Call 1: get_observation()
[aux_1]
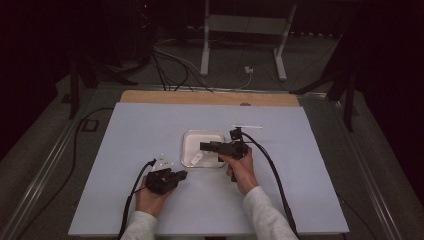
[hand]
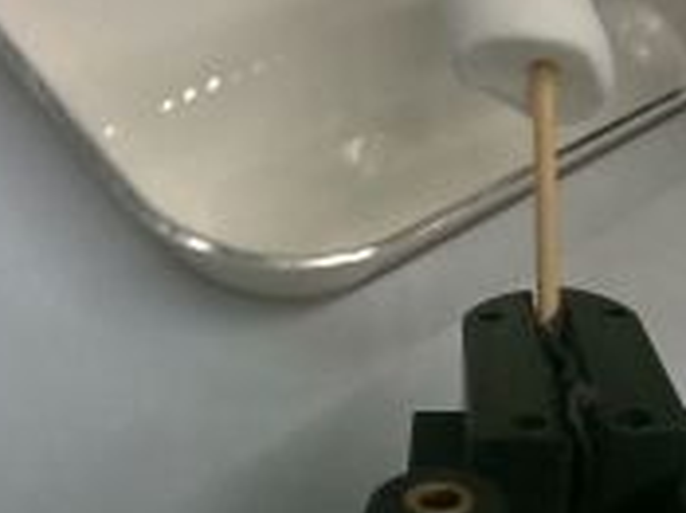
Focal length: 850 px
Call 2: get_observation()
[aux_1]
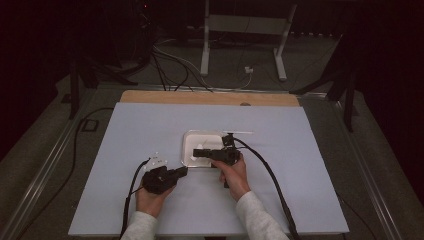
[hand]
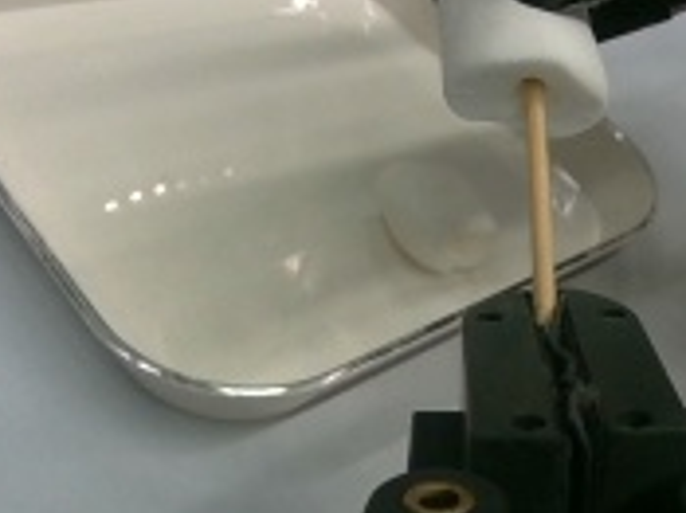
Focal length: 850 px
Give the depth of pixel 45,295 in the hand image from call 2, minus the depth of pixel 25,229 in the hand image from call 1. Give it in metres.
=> 0.024
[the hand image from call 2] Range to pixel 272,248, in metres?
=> 0.198
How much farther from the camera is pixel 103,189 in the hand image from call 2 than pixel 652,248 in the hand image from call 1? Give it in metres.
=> 0.033
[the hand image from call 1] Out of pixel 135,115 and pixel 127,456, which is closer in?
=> pixel 127,456
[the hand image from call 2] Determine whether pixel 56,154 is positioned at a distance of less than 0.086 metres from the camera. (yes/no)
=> no
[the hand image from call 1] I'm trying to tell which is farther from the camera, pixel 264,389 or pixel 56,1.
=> pixel 56,1
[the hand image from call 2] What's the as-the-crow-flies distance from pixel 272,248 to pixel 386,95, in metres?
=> 0.075
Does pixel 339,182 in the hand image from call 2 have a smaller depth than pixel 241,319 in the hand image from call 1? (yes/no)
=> no
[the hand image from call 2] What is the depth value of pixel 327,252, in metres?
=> 0.201
